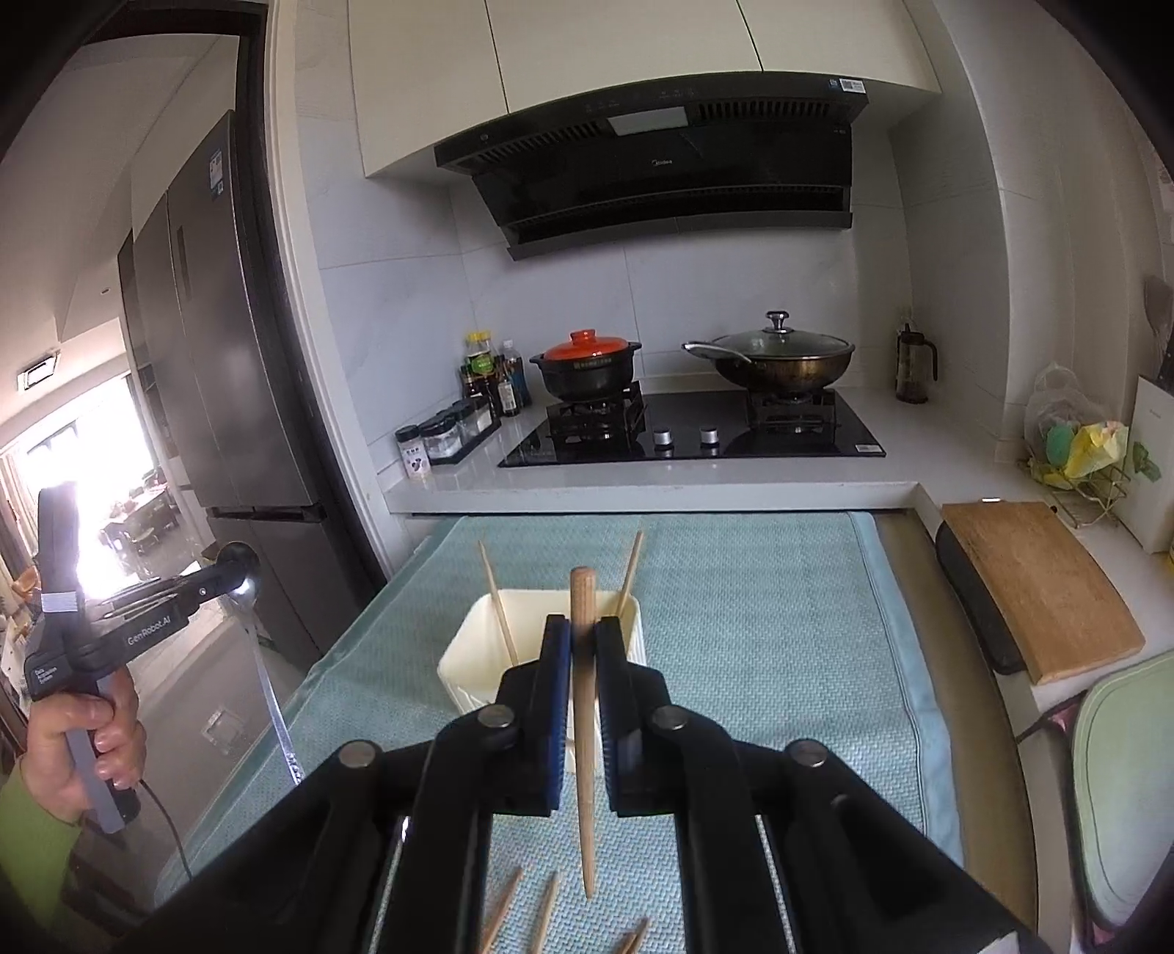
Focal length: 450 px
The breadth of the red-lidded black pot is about 21.0 centimetres.
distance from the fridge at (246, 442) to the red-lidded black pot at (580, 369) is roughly 87.0 centimetres
